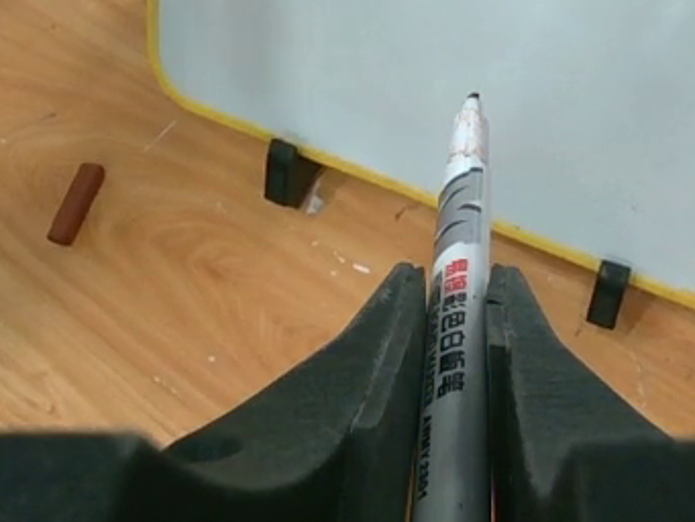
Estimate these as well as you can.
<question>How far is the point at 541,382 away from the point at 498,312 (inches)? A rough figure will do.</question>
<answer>1 inch</answer>
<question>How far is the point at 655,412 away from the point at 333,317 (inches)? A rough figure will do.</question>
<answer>6 inches</answer>
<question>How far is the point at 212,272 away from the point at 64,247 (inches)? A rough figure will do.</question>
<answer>3 inches</answer>
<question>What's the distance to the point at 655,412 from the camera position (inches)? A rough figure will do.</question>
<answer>14 inches</answer>
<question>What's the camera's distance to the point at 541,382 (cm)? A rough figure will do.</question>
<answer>9 centimetres</answer>
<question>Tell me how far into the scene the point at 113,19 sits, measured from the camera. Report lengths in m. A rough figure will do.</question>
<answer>0.50 metres</answer>
